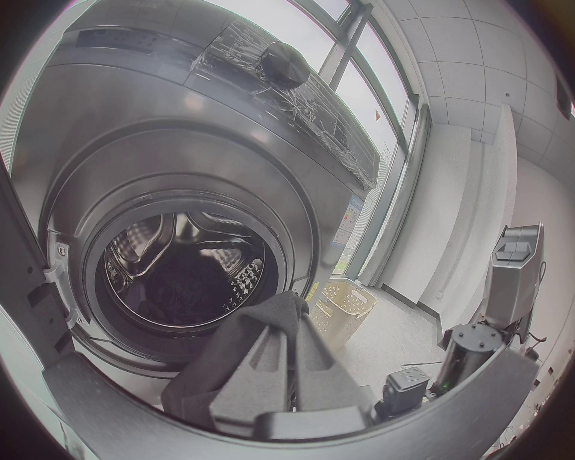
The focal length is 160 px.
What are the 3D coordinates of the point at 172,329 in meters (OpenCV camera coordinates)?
(-0.243, 0.212, 0.248)

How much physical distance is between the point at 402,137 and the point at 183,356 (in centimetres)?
257.3

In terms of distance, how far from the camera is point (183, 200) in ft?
0.461

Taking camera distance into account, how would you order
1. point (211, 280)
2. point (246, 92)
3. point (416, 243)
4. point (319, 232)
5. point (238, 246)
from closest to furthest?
point (246, 92) < point (319, 232) < point (211, 280) < point (238, 246) < point (416, 243)

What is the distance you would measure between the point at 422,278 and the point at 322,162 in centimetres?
236.1

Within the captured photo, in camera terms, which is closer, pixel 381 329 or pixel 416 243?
pixel 381 329

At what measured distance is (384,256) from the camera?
189.6 centimetres

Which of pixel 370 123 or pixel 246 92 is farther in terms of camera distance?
pixel 370 123

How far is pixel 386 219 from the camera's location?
1830 mm

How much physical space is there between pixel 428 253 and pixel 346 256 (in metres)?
1.157

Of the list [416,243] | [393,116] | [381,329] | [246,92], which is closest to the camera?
[246,92]

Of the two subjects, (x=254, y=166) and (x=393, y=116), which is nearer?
(x=254, y=166)

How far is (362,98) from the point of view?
1.012 meters

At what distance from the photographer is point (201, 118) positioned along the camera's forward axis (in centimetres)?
11.7

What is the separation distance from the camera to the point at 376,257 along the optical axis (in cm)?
185.6

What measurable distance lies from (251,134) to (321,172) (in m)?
0.117

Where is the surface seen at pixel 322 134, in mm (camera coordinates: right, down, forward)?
(49, -131, 191)

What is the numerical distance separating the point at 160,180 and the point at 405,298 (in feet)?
8.494

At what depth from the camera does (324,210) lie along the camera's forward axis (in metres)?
0.262

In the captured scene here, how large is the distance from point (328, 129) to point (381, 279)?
7.768 feet

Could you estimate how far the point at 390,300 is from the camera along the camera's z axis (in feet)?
5.714

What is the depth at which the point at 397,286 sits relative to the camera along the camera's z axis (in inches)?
71.43

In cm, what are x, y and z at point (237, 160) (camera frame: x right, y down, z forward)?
(-5.3, -7.5, 15.7)
